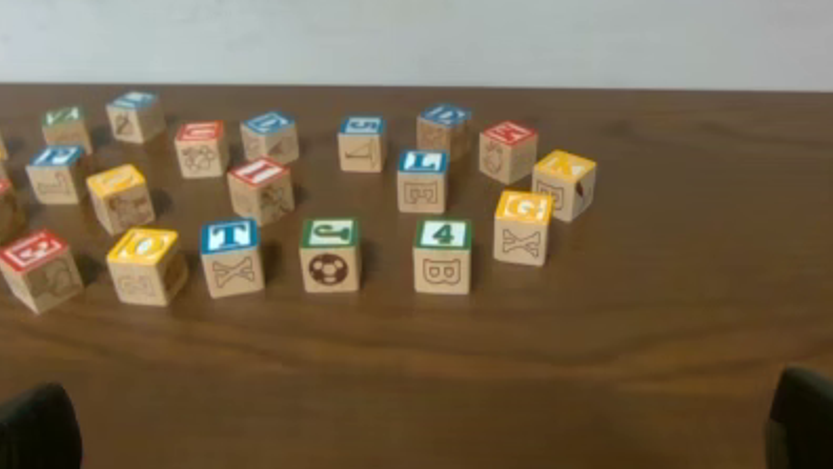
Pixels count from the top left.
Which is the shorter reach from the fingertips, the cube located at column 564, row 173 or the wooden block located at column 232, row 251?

wooden block

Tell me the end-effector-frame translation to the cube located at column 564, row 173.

right by 0.093 m, down by 0.093 m, forward by 0.317 m

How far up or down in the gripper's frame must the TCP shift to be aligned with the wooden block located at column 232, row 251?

down by 0.109 m

